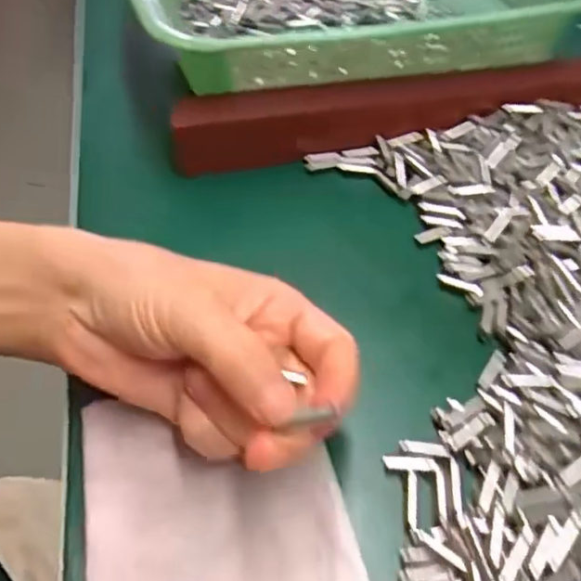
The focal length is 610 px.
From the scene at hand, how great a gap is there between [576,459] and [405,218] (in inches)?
6.28

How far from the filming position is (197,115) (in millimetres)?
335

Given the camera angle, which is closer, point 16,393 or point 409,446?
point 409,446

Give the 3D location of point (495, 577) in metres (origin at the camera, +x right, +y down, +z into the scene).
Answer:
(0.071, 0.098, 0.214)

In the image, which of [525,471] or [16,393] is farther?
[16,393]

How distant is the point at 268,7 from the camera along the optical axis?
403 millimetres

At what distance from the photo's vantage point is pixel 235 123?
0.334m

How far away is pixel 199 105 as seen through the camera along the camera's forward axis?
34.1cm

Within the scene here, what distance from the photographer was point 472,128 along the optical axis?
36.2cm

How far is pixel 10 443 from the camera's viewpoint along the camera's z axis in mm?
454

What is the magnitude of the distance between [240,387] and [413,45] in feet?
1.076

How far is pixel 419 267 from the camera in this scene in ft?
1.064

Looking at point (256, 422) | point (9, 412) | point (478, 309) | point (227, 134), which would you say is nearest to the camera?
point (256, 422)

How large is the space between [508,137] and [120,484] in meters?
0.280

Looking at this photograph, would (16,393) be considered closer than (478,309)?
No

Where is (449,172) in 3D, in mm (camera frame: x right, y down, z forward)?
(94, -70, 345)

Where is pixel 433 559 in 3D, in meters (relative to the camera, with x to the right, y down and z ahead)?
(0.053, 0.096, 0.227)

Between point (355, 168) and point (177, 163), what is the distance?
0.104 meters

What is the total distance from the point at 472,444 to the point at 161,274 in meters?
0.141

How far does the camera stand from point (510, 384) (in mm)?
259

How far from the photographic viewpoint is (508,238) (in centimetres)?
31.0

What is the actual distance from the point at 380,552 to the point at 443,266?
0.139 metres

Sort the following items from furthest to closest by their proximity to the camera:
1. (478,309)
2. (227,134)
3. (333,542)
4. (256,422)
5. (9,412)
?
1. (9,412)
2. (227,134)
3. (478,309)
4. (333,542)
5. (256,422)
